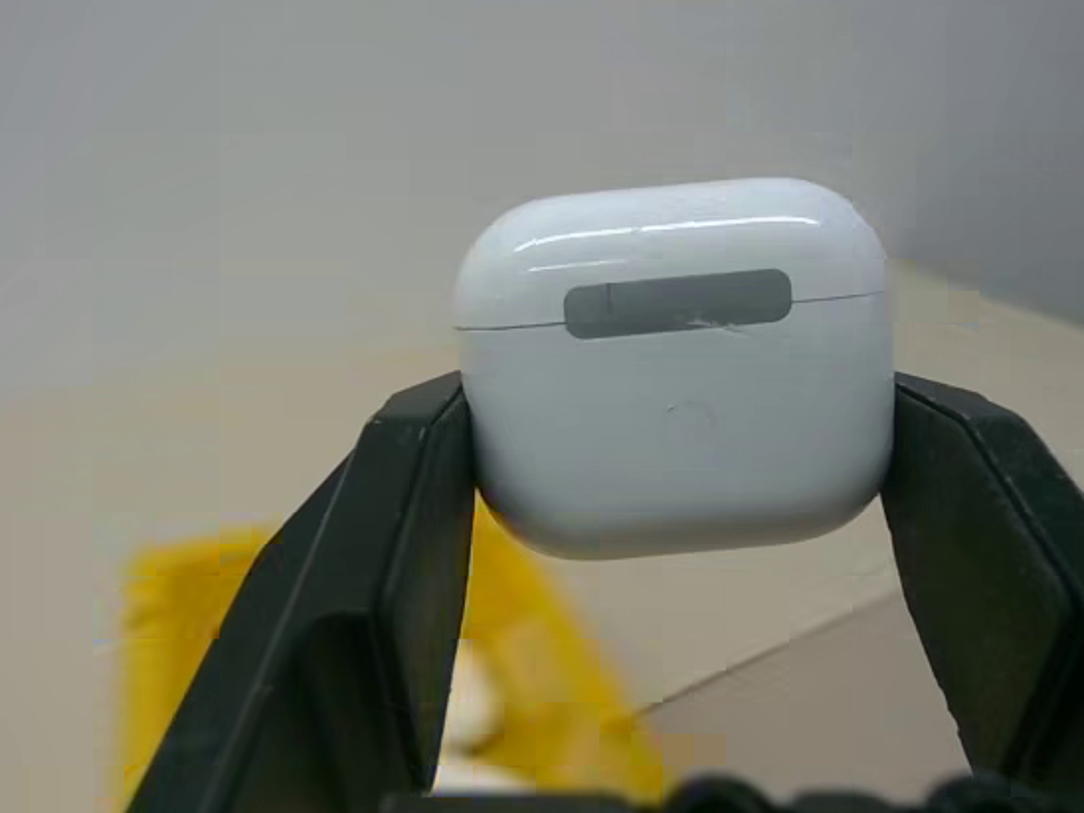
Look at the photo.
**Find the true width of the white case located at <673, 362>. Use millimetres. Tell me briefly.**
To grasp the white case located at <673, 362>, the gripper must open about 47 millimetres.

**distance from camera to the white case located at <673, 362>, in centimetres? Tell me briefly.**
The white case located at <673, 362> sits 8.4 centimetres from the camera.

